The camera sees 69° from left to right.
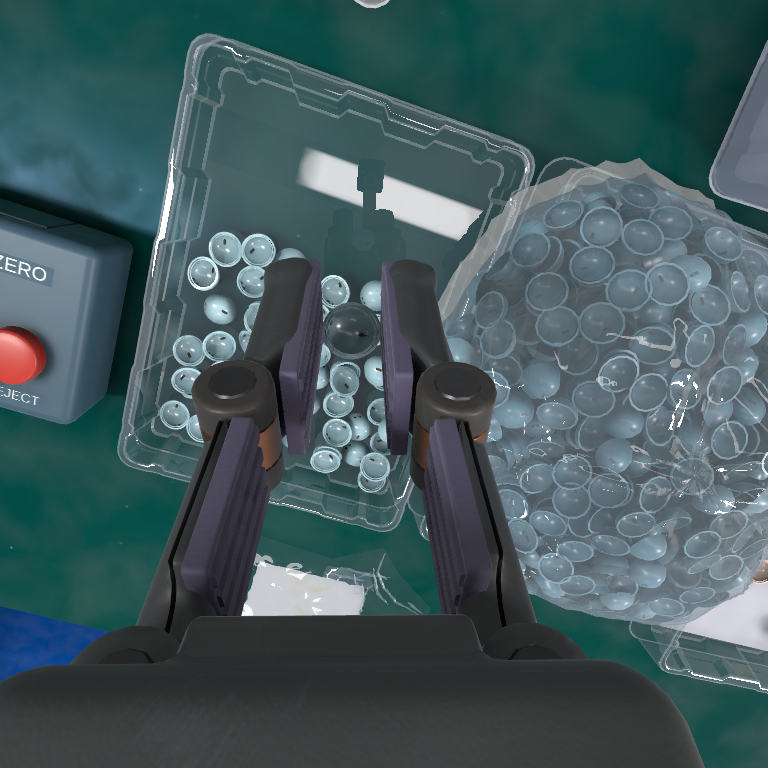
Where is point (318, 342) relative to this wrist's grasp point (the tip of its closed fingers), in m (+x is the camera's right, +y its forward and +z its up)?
(-0.008, 0.002, -0.002)

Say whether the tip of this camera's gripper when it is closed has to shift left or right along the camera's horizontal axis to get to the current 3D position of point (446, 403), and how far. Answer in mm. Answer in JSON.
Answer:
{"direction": "right", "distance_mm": 19}

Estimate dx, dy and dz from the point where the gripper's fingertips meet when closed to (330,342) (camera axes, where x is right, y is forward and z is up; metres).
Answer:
(-0.006, 0.015, -0.001)

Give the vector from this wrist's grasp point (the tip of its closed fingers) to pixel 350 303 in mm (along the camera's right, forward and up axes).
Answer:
(-1, 14, 9)

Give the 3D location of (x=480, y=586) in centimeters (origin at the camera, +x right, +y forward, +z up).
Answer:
(1.4, 7.9, -2.9)

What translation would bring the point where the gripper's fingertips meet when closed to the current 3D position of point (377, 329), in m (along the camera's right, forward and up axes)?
(0.006, 0.016, 0.003)

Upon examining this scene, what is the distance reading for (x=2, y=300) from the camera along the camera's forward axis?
23.1 centimetres

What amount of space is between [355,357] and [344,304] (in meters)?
0.01

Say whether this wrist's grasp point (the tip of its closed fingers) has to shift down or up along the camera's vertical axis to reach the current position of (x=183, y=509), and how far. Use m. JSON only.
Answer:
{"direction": "down", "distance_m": 0.033}

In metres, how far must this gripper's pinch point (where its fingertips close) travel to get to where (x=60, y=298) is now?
0.16

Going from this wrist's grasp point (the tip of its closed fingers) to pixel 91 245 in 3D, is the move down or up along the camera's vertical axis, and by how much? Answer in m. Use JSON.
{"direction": "up", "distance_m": 0.045}

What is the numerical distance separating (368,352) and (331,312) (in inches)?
0.57

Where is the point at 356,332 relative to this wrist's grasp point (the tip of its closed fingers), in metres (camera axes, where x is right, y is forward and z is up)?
(0.000, 0.020, 0.002)

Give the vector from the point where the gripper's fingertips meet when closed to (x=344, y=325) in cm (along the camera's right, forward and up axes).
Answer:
(-0.3, 1.9, 0.4)

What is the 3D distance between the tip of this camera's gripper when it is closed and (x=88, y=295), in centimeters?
15.3

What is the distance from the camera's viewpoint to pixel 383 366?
0.451 feet

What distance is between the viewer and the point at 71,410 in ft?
0.82

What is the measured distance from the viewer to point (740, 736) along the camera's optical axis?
388mm

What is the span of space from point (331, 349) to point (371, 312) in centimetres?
1.5

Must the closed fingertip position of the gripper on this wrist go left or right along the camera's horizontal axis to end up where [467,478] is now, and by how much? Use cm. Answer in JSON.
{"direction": "right", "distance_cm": 2.1}
